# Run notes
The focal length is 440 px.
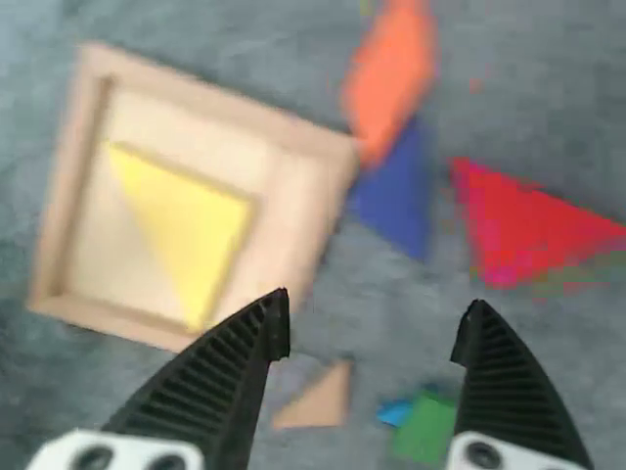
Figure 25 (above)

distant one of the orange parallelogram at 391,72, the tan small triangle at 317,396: the tan small triangle
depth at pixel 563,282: 8.5 in
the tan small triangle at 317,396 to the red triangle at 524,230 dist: 5.1 in
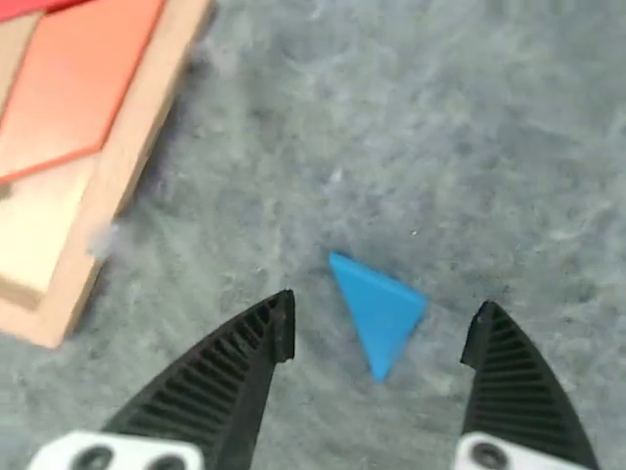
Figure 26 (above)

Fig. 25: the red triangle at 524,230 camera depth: 8.0 in
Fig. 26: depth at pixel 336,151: 5.4 in
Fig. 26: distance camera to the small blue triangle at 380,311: 5.6 in
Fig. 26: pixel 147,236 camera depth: 5.3 in
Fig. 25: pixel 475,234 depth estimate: 8.0 in
